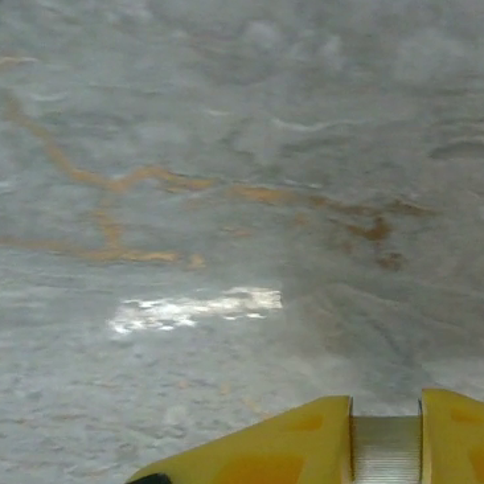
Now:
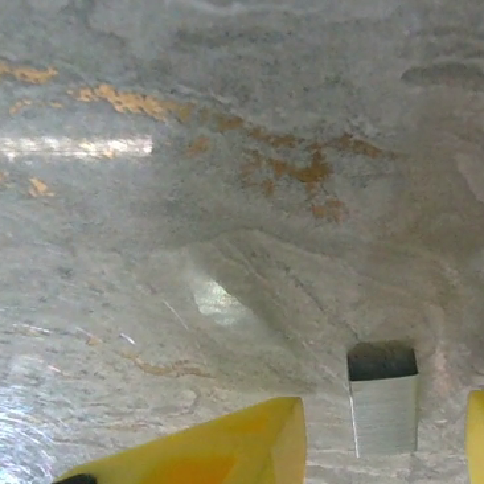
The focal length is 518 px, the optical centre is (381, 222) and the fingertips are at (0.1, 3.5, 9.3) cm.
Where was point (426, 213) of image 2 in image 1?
[466, 257]
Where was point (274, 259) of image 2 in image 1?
[356, 307]
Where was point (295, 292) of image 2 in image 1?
[375, 336]
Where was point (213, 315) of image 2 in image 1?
[313, 361]
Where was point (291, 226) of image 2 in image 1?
[366, 277]
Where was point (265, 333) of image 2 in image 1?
[353, 377]
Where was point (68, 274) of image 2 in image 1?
[211, 330]
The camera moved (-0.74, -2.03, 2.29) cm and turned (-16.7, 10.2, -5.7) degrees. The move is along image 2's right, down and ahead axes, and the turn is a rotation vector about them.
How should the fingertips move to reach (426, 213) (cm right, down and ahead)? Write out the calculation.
In image 1: (466, 257)
Lens distortion: small
With the camera's turn undone = (466, 257) rotated by (16.7, -10.2, 5.7) degrees = (377, 108)
Disparity in y = 108 − 213 = -105 px
Pixels from centre = 108 − 222 = -114 px
Depth = (focal length × move down − pixels from centre × move ahead) / disparity = (518 × (-2.03) − (-114) × 2.29) / (-105) = (-1051.54 − (-261.06)) / (-105) = -790.48 / (-105) = 7.5 cm
Right of the camera = (x − centre x) × depth / focal length = (426 − 381) × 7.5 / 518 = 0.7 cm
Down from the camera = (y − centre y) × depth / focal length = (213 − 222) × 7.5 / 518 = -0.1 cm
From the fingertips = (right, down, depth) − fingertips = (0.7, -0.1, 7.5) − (0.1, 3.5, 9.3) = (0.6, -3.6, -1.8) cm
If I closed now, would that point be between the fingertips? no
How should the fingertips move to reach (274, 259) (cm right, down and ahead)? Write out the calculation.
In image 1: (356, 307)
Lens distortion: small
With the camera's turn undone = (356, 307) rotated by (16.7, -10.2, 5.7) degrees = (261, 147)
Disparity in y = 147 − 259 = -112 px
Pixels from centre = 147 − 222 = -75 px
Depth = (focal length × move down − pixels from centre × move ahead) / disparity = (518 × (-2.03) − (-75) × 2.29) / (-112) = (-1051.54 − (-171.75)) / (-112) = -879.79 / (-112) = 7.9 cm
Right of the camera = (x − centre x) × depth / focal length = (274 − 381) × 7.9 / 518 = -1.6 cm
Down from the camera = (y − centre y) × depth / focal length = (259 − 222) × 7.9 / 518 = 0.6 cm
From the fingertips = (right, down, depth) − fingertips = (-1.6, 0.6, 7.9) − (0.1, 3.5, 9.3) = (-1.7, -2.9, -1.4) cm
If I closed now, would that point be between the fingertips? no
